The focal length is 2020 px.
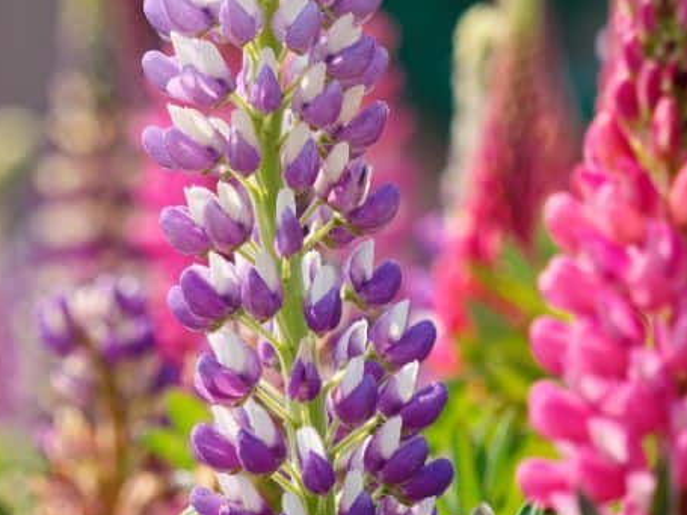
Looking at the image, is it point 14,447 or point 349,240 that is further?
point 14,447

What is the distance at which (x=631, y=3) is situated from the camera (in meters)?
1.44

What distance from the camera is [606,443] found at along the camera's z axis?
1.38m

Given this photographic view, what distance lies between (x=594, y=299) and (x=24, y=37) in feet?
47.5

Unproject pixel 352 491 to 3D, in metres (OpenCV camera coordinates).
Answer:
(0.01, 0.18, 1.55)

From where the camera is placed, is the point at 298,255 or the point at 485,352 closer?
the point at 298,255

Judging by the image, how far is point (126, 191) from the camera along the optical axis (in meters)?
3.72

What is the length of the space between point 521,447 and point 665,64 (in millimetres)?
920

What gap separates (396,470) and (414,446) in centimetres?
2

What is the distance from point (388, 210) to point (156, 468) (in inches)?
46.3

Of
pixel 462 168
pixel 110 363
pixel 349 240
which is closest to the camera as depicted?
pixel 349 240

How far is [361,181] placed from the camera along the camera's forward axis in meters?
1.60

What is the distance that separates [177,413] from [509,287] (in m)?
0.58

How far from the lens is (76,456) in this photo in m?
2.69

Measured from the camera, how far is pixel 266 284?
154 cm

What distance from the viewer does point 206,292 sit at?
1543 millimetres

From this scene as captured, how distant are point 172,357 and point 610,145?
154cm

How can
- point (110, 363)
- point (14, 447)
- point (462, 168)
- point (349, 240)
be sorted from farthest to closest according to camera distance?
point (14, 447)
point (462, 168)
point (110, 363)
point (349, 240)

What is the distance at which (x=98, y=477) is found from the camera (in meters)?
2.67

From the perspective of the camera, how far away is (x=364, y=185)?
160 cm

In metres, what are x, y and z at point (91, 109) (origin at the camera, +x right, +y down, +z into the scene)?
(-0.48, -0.28, 3.80)

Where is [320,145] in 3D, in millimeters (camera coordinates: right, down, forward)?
(-18, -89, 1613)
